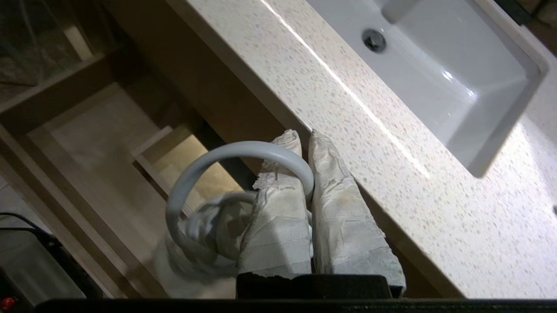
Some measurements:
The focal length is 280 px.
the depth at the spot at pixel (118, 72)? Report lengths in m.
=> Estimated at 0.825 m.
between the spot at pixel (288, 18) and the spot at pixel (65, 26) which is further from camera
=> The spot at pixel (65, 26) is more distant.
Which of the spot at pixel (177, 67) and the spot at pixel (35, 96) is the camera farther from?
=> The spot at pixel (35, 96), it's more distant.
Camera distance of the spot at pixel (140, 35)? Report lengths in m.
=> Somewhere near 0.588 m.
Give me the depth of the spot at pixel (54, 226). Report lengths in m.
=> The spot at pixel (54, 226) sits about 0.562 m away.
